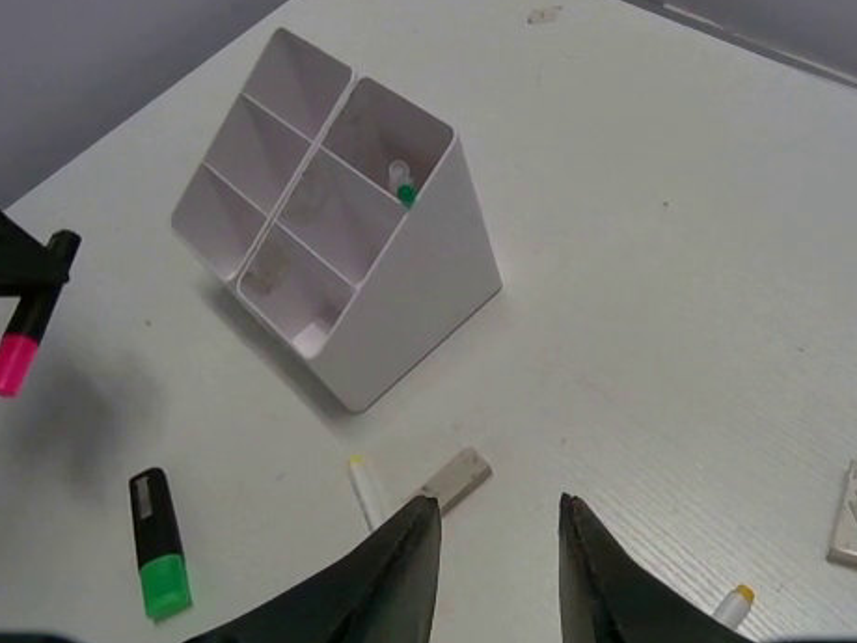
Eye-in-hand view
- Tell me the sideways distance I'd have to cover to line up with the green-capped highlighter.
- left by 23.7 centimetres
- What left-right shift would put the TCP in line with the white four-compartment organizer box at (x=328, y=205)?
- left by 13.0 centimetres
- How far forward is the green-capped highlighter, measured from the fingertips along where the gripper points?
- 16.6 centimetres
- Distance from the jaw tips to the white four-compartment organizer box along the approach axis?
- 33.9 centimetres
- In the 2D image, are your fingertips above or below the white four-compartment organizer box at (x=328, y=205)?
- below
